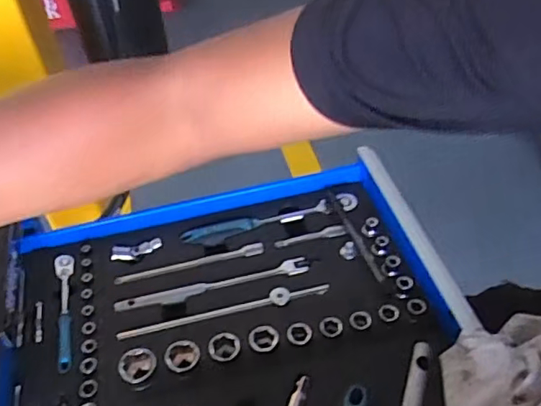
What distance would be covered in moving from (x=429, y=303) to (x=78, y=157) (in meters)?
0.320

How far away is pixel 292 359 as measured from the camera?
44.7 cm

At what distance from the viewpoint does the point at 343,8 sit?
0.282 metres

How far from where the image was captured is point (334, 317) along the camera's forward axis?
18.50 inches

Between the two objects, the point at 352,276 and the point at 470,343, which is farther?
the point at 352,276

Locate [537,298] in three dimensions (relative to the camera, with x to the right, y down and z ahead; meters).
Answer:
(0.288, 0.104, 0.587)

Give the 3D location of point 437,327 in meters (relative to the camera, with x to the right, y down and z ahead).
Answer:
(0.143, 0.107, 0.465)

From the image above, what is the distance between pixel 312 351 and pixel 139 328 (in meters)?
0.157

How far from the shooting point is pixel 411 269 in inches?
19.63

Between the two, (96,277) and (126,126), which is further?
(96,277)

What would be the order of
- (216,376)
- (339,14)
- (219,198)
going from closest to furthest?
(339,14)
(216,376)
(219,198)

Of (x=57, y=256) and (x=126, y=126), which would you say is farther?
(x=57, y=256)

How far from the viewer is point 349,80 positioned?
0.282 meters

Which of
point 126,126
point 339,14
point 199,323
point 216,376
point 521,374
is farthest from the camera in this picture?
point 199,323

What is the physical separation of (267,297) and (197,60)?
0.248 meters

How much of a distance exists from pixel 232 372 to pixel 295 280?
0.113m

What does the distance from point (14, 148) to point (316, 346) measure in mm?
282

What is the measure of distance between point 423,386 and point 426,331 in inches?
1.92

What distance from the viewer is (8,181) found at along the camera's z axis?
326 mm

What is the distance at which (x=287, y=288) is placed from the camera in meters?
0.505

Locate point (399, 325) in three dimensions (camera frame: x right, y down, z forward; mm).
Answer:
(112, 107, 468)

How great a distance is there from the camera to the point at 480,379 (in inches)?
15.71

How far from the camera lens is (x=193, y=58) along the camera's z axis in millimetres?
332
